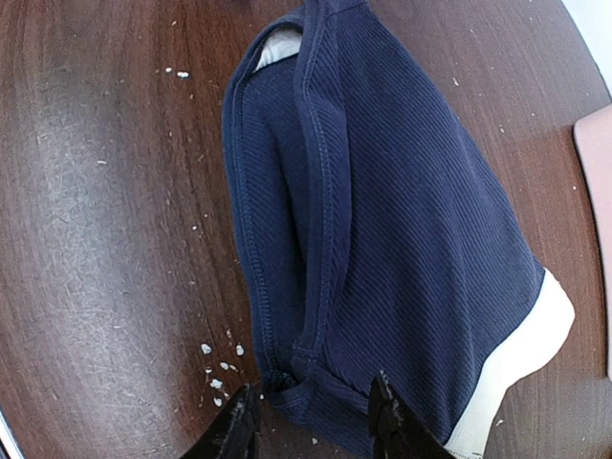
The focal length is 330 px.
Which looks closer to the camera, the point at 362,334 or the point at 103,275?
the point at 103,275

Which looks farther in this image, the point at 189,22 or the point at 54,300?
the point at 189,22

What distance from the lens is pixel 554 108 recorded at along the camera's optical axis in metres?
0.228

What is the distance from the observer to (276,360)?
11.8cm

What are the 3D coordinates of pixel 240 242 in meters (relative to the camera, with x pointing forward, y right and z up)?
(0.122, -0.027, -0.006)

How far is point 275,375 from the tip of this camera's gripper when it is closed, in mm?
29

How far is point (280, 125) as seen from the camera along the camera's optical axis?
0.127 meters

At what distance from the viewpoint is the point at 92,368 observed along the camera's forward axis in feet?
0.322

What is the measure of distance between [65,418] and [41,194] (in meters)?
0.092

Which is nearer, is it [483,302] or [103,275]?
[103,275]

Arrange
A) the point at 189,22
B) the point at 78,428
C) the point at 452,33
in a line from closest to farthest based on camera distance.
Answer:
the point at 78,428 → the point at 189,22 → the point at 452,33

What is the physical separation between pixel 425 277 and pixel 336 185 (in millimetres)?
58

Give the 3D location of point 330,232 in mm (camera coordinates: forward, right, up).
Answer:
(109, 7, -2)

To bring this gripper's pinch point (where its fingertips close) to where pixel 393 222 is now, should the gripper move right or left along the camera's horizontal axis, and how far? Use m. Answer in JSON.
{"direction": "right", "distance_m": 0.033}

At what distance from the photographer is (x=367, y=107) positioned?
0.457 ft

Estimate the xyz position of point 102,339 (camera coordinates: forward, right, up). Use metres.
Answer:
(0.102, -0.080, -0.043)

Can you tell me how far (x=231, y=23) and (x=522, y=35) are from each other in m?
0.279

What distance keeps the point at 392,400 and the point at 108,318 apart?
0.339 feet

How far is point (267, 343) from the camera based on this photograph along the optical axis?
0.387 ft

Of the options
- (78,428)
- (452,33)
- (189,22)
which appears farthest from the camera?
(452,33)

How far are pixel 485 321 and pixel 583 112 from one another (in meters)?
0.307

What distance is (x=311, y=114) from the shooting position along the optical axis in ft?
0.360

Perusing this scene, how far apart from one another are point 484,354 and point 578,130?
240 mm

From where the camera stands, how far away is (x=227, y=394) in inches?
4.52

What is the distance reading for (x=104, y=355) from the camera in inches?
3.98

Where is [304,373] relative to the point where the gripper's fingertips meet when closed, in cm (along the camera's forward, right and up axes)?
(1.9, -0.4, 0.1)

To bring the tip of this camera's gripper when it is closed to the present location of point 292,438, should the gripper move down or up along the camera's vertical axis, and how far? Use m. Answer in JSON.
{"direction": "down", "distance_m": 0.037}
